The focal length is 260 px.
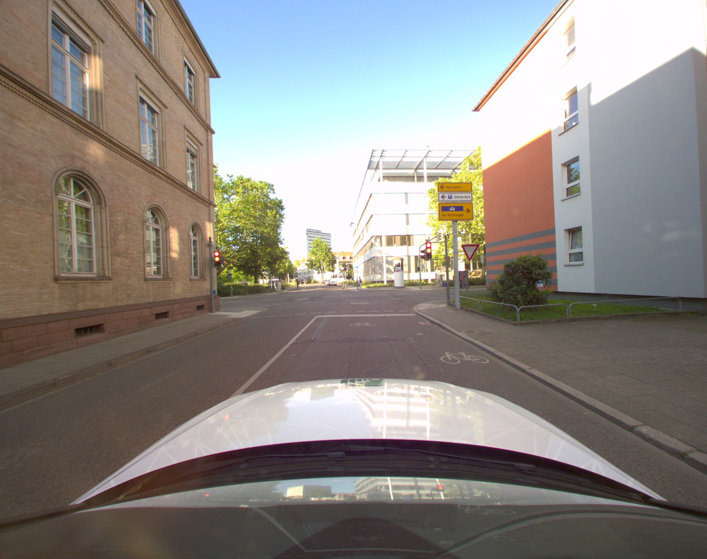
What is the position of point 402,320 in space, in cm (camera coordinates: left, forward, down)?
(-162, 982, 155)

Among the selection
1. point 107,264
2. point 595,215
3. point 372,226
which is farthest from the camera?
point 372,226

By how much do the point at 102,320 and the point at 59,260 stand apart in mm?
1935

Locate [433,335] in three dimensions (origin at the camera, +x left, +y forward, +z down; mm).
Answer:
(-2025, 7159, 1543)

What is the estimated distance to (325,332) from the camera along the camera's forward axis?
7710mm

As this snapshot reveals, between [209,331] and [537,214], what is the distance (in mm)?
15097

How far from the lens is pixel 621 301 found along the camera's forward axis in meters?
9.36

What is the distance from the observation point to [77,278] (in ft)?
22.3

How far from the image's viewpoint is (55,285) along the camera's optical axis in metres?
6.30

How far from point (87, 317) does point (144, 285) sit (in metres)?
2.43

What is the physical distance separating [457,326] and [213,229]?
1376cm

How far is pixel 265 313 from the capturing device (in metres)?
13.8

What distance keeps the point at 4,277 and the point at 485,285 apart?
47.0ft

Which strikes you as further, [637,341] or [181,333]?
[181,333]

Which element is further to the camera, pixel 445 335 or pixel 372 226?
pixel 372 226

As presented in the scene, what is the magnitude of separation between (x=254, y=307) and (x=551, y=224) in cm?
1706

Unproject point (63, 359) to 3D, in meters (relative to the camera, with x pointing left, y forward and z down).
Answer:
(6.36, 5.71, 1.73)

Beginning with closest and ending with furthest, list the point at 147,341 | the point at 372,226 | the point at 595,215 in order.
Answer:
the point at 147,341 → the point at 595,215 → the point at 372,226

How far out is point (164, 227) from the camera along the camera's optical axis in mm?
10728

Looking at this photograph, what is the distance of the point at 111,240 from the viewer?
26.2 feet

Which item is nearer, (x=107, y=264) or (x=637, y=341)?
(x=637, y=341)

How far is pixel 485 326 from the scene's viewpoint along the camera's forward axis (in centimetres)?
772

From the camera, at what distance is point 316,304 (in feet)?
55.2
